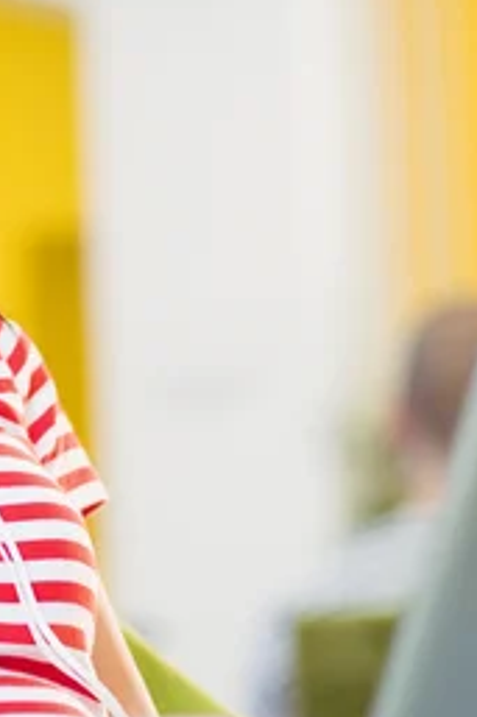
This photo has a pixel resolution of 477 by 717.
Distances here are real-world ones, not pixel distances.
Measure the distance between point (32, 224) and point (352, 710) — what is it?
636 cm

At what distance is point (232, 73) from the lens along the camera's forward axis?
684cm

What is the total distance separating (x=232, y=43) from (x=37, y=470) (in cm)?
536

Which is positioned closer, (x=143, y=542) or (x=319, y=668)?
(x=319, y=668)

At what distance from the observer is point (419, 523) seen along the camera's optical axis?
11.5ft

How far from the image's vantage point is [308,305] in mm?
6740

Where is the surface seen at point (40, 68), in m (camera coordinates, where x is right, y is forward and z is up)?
(-0.73, 8.87, 1.07)

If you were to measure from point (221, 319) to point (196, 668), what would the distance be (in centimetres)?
97

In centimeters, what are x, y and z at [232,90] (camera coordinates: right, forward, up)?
(-2, 684, 76)

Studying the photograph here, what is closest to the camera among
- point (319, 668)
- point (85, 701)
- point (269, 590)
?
point (85, 701)

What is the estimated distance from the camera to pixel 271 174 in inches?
268

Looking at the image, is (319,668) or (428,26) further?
(428,26)

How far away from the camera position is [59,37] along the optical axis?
9.10 meters

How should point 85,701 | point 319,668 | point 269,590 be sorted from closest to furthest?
point 85,701, point 319,668, point 269,590

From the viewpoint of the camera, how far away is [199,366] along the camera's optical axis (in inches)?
269

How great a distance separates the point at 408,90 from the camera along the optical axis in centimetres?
718

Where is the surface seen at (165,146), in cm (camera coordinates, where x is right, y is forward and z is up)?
(-21, 693, 61)

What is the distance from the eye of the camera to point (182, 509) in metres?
6.81

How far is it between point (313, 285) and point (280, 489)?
57 cm

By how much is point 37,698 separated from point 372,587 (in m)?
2.02

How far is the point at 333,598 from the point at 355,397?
333 cm

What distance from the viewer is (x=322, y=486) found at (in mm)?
6675

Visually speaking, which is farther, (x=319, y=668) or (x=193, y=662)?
(x=193, y=662)
